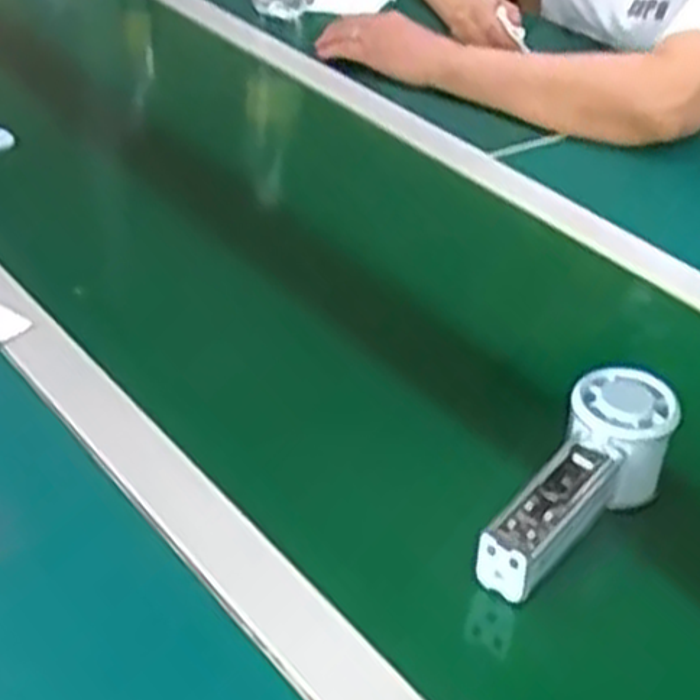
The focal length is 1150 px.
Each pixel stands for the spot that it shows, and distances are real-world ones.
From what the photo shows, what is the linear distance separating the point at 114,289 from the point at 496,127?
0.647 metres

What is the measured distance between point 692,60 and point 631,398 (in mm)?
532

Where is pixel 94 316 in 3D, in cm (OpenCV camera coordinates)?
(-35.0, -4.7, 159.1)

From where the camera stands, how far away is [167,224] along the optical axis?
5.196ft

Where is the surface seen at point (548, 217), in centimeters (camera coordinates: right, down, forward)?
(17.1, -11.4, 98.3)

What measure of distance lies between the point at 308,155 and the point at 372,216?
0.114 meters

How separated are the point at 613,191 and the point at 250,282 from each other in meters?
0.635

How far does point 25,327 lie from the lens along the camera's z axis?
0.744 m

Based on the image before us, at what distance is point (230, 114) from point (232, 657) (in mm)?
1186

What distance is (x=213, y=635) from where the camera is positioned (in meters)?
0.531

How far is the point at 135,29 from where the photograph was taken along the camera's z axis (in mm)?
1555

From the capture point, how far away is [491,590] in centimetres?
58.3

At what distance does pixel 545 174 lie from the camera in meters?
1.039

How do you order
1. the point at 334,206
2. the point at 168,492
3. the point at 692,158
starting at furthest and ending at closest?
1. the point at 334,206
2. the point at 692,158
3. the point at 168,492

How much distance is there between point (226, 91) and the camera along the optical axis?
1.602 meters

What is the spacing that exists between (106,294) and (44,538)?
3.392ft

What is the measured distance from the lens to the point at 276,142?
1.449 metres

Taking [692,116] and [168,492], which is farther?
[692,116]

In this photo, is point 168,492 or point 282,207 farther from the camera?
point 282,207

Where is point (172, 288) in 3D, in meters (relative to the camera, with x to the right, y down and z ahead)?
(-0.238, -0.083, 1.557)

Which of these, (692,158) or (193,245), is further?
(193,245)

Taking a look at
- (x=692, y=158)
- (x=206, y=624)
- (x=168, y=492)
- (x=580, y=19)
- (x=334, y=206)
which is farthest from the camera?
(x=334, y=206)

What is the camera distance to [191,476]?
2.748 feet
